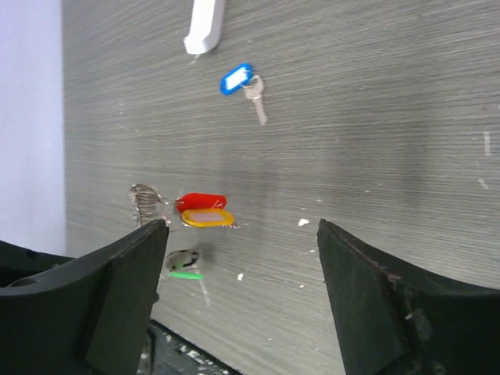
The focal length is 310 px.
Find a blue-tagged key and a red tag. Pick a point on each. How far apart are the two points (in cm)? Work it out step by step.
Blue-tagged key: at (236, 79), depth: about 33.1 cm
Red tag: at (201, 201), depth: about 25.8 cm
Offset in the image plane: about 13.3 cm
Depth offset = 33.1 - 25.8 = 7.3 cm
Total distance = sqrt(offset in the image plane^2 + depth offset^2) = sqrt(13.3^2 + 7.3^2) = 15.2 cm
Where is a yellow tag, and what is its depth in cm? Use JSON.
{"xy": [207, 219], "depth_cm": 24.7}
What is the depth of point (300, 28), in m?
0.285
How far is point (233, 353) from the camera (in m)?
0.362
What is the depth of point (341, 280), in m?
0.111
